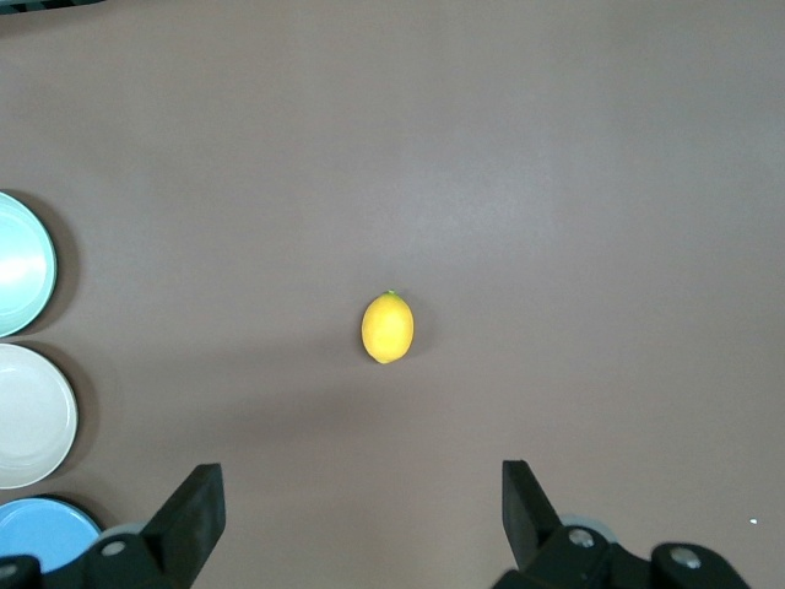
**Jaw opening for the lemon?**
Around 7.5 centimeters.

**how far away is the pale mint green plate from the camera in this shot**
Around 63.1 centimeters.

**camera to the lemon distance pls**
Around 58.0 centimeters.

